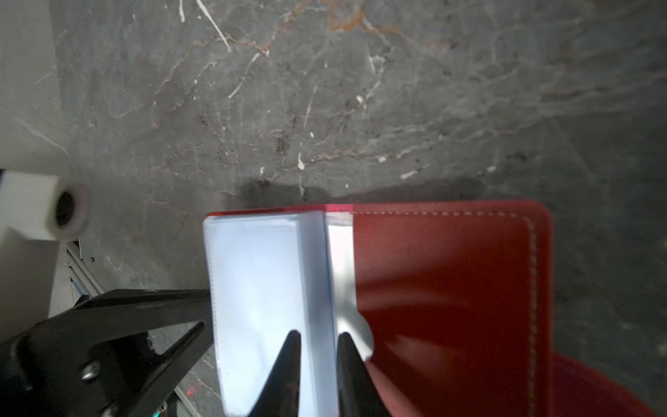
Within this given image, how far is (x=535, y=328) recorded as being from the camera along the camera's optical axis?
2.83 inches

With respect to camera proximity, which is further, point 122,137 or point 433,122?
point 122,137

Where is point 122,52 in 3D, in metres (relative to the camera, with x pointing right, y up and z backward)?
(-0.181, 0.134, -0.215)

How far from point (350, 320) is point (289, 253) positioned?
0.134 ft

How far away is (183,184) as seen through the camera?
0.611 ft

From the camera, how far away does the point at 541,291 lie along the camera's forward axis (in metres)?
0.071

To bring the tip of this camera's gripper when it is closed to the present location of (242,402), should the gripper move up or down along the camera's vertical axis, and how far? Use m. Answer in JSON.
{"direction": "down", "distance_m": 0.048}

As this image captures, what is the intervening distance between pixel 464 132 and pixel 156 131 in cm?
22.6

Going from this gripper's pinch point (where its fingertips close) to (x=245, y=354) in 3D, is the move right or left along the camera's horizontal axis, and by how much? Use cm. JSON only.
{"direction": "left", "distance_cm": 3.8}

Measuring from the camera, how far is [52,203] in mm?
126

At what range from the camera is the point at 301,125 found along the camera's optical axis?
0.117 meters

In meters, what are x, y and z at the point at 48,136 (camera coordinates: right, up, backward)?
(-0.470, 0.119, -0.405)

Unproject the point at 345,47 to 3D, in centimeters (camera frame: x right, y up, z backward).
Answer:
(1.1, 6.4, -9.9)

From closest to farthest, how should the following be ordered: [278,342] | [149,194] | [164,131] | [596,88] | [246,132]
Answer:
[596,88] < [278,342] < [246,132] < [164,131] < [149,194]

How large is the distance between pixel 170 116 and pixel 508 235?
22.1cm

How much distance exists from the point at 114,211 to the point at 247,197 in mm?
247

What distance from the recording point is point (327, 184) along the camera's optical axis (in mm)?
113

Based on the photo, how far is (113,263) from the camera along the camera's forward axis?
314 mm

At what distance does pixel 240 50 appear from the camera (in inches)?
5.22

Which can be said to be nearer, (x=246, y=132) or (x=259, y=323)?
(x=259, y=323)

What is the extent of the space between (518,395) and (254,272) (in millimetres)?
107

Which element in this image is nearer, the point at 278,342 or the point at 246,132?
the point at 278,342

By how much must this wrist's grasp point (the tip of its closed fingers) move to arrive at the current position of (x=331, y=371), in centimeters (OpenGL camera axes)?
(0.6, -2.3, -1.9)

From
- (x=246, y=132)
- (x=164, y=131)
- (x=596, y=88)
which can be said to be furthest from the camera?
(x=164, y=131)

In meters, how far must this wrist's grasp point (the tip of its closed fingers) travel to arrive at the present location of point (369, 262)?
0.037

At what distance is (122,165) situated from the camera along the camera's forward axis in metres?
0.250

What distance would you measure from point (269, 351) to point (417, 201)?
9.5cm
